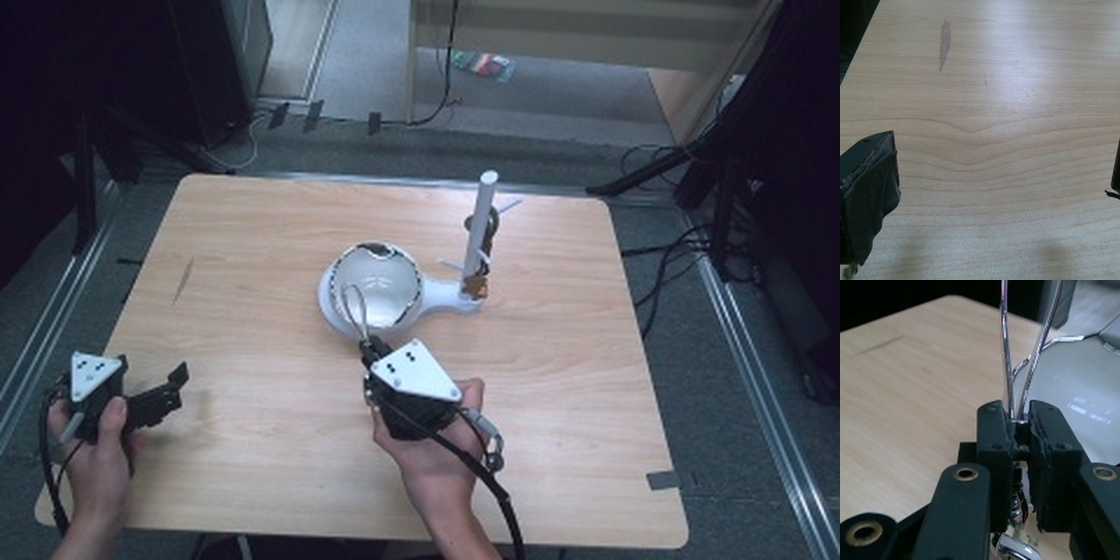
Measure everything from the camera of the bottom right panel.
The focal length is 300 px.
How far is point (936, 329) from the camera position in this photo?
496 millimetres

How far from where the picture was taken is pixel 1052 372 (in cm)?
27.4

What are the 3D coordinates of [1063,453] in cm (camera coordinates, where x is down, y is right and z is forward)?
(0.8, 2.1, 7.6)

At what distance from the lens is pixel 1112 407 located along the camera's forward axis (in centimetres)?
26.4

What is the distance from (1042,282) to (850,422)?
134.0 cm

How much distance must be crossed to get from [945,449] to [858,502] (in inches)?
3.49

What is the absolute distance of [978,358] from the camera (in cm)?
43.3

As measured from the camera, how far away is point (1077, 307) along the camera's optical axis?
249.8 centimetres

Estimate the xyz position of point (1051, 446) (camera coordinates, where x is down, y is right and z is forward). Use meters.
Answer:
(0.007, 0.018, 0.078)

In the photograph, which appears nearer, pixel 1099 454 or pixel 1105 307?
pixel 1099 454

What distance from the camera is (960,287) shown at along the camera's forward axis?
139.5 cm

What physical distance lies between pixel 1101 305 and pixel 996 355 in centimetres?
254.7

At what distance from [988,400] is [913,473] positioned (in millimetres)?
132

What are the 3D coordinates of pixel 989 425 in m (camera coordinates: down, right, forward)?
(0.002, 0.003, 0.092)

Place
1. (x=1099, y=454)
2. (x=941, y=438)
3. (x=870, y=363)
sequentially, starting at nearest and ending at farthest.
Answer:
(x=1099, y=454)
(x=941, y=438)
(x=870, y=363)

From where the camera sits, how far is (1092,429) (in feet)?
0.879

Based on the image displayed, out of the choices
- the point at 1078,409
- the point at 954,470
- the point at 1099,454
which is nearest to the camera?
the point at 954,470

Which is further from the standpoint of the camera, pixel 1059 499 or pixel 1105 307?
pixel 1105 307

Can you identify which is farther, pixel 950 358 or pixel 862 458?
pixel 950 358

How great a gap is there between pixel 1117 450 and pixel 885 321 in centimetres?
42.3

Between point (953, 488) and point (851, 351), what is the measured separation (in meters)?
0.413

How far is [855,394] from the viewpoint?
13.89 inches

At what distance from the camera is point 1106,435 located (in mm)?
259
